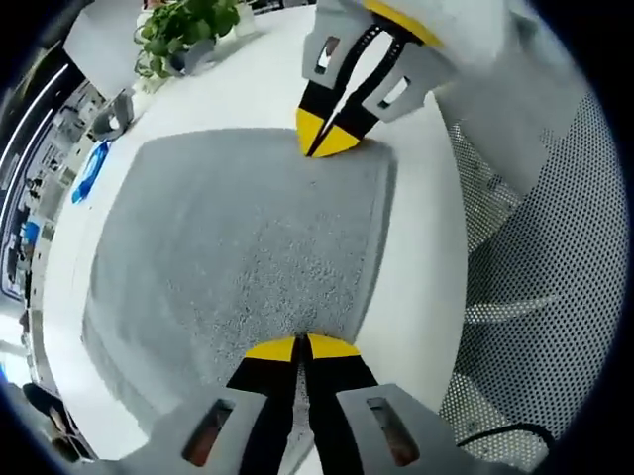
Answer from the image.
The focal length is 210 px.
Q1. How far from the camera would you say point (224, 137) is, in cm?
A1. Maybe 19.9 cm.

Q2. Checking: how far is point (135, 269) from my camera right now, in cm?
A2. It's 16.3 cm away.

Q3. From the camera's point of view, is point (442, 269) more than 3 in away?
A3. yes

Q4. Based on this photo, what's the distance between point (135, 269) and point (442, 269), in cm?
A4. Roughly 27.7 cm.

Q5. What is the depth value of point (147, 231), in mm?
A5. About 176 mm from the camera.

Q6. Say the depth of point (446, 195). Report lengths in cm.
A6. The camera is 13.7 cm from point (446, 195).

